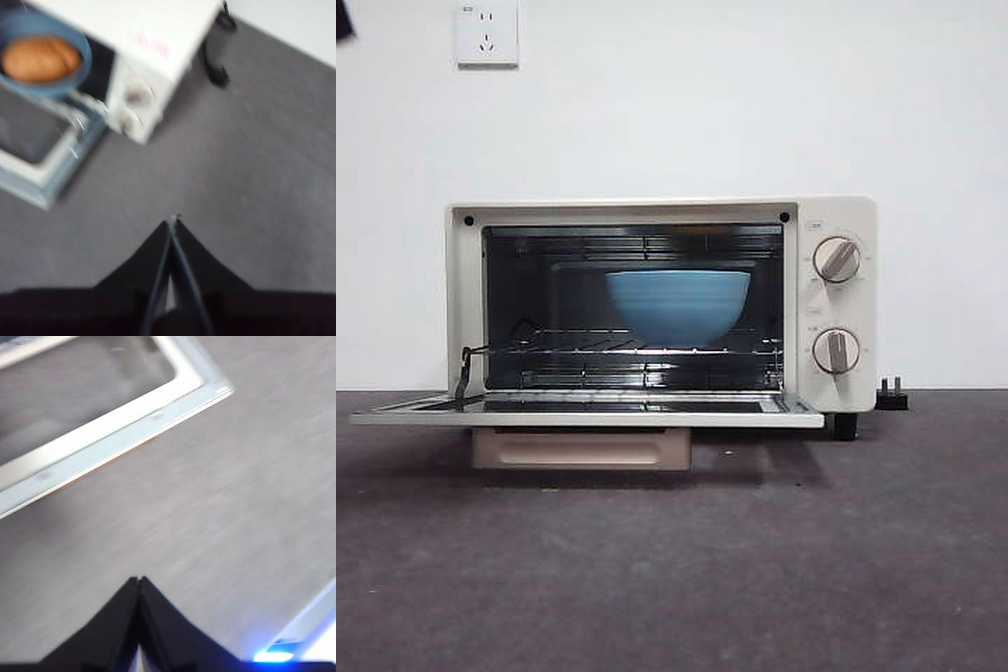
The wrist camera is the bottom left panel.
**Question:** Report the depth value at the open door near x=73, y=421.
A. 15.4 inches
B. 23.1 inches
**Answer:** A.

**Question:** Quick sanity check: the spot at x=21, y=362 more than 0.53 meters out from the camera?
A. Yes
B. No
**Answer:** B.

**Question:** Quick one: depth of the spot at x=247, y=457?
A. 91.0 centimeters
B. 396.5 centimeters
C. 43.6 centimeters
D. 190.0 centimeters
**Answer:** C.

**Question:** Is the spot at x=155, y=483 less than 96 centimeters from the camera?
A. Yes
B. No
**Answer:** A.

